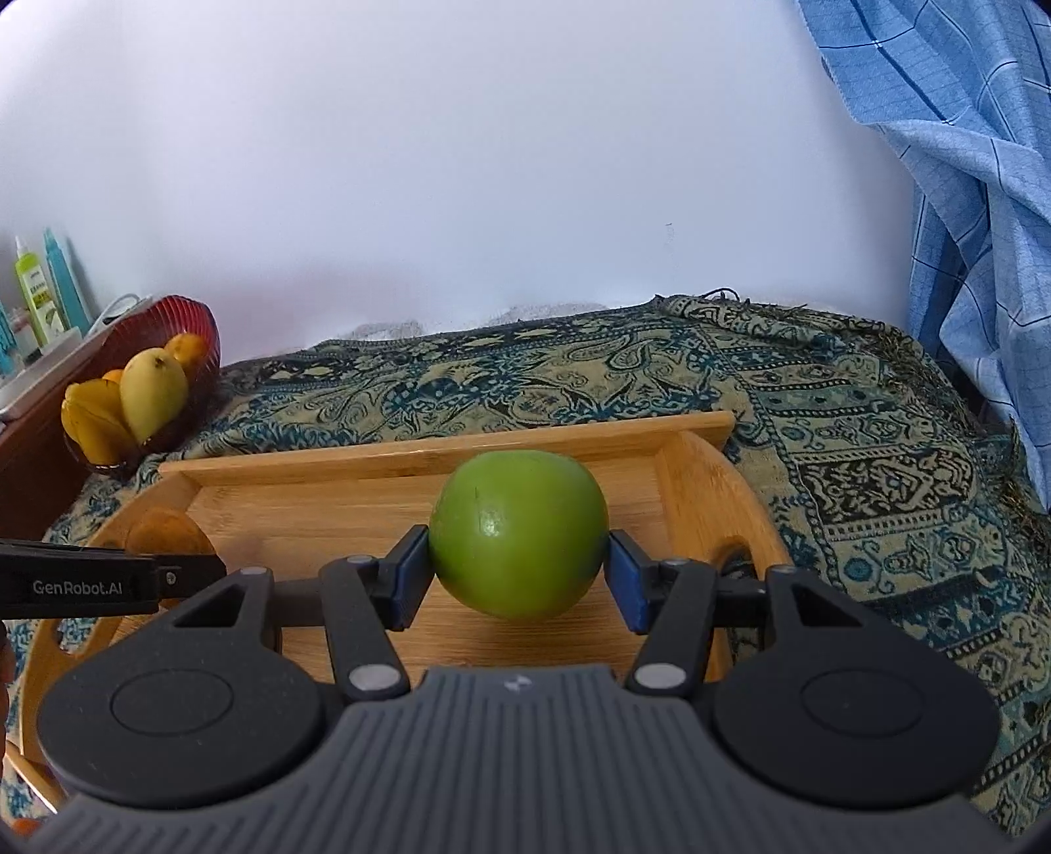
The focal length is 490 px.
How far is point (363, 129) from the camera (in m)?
0.435
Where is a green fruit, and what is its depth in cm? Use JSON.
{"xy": [519, 523], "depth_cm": 11.7}
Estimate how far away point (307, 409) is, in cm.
37.4
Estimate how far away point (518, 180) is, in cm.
45.6
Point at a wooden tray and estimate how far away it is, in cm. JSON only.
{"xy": [293, 511], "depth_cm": 25.3}
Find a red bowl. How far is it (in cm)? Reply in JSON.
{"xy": [173, 315], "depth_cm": 44.8}
